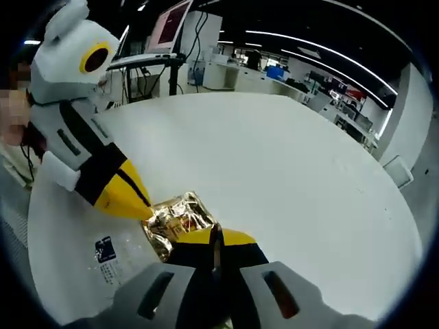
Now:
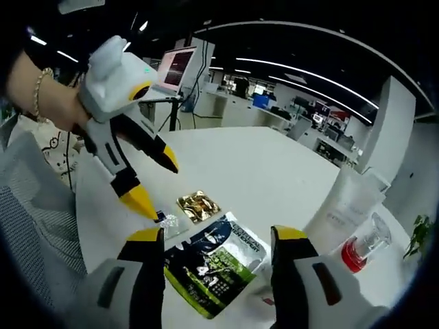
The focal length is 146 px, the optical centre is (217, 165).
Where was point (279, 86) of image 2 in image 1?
[293, 60]
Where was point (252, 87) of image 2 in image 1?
[264, 61]
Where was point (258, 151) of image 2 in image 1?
[283, 121]
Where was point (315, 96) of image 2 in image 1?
[330, 72]
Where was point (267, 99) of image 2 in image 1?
[282, 70]
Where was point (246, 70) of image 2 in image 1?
[257, 43]
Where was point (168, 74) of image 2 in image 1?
[162, 34]
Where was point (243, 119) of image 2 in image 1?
[257, 91]
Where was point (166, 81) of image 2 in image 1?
[160, 41]
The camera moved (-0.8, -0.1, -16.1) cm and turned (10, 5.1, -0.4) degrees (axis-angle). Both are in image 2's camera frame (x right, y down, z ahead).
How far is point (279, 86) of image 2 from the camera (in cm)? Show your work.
In image 1: (293, 60)
Lens distortion: too large to triangulate
Depth by eye ≈ 489.1 cm
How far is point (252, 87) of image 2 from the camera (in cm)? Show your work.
In image 1: (264, 61)
Lens distortion: too large to triangulate
Depth by eye ≈ 523.6 cm
